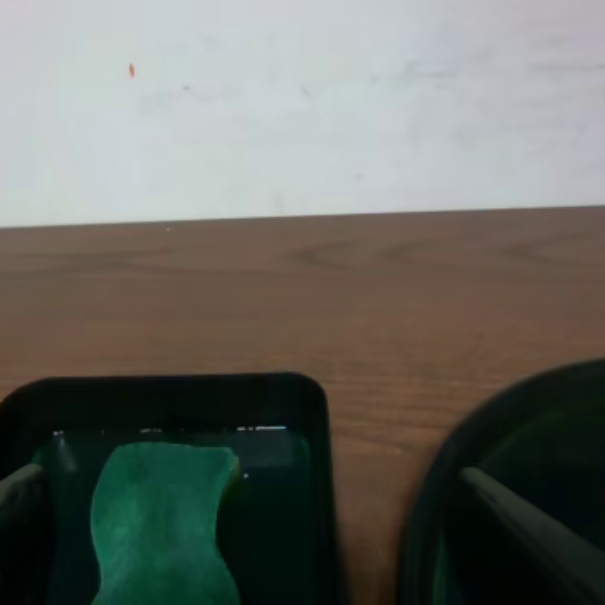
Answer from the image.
Which side of the fingers is the green cloth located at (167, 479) on, and how far over (millimetres)?
Answer:
Left: 42 millimeters.
